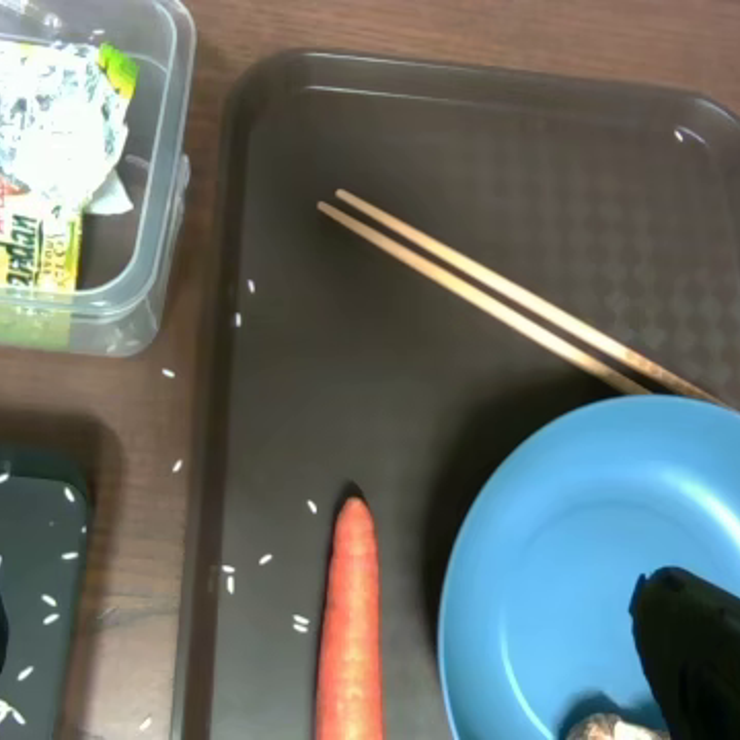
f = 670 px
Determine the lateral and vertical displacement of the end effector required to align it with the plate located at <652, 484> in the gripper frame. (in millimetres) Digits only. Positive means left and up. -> -157, -114
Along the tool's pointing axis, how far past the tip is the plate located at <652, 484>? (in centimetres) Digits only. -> 18.8
